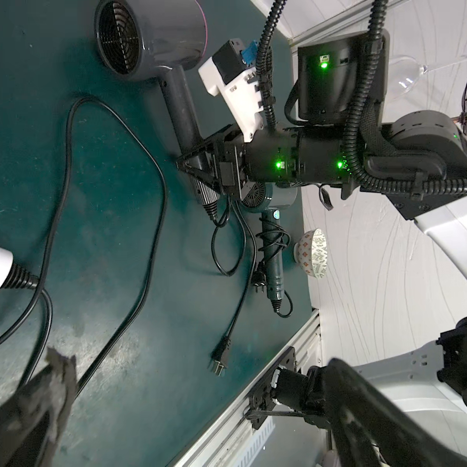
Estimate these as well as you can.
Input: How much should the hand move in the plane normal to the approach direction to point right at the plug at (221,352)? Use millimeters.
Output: right: 38 and down: 272
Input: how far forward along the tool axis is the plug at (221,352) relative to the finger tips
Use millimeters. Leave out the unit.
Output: 226
